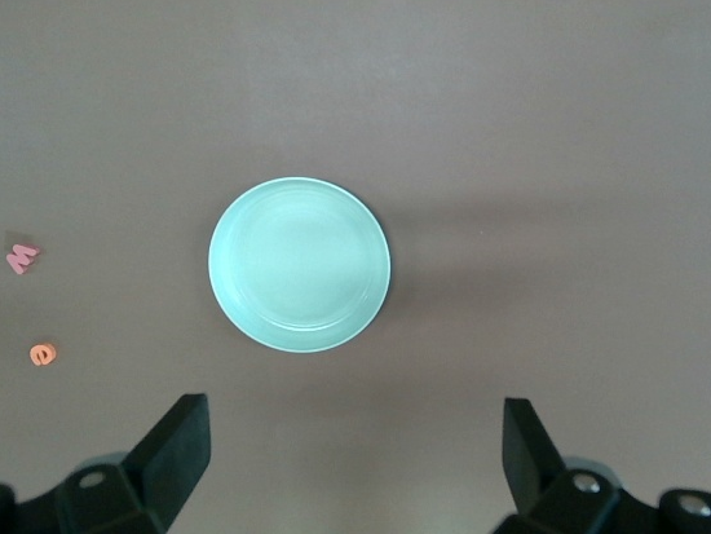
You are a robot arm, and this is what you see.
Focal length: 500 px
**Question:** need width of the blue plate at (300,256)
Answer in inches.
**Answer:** 7.8 in

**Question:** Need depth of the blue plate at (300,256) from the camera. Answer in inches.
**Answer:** 22.2 in

